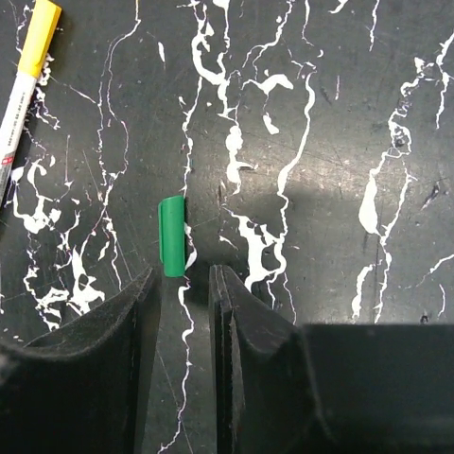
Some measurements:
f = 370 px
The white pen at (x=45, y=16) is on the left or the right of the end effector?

left

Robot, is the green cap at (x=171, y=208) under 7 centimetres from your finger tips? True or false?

true

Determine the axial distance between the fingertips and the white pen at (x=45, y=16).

0.128 metres

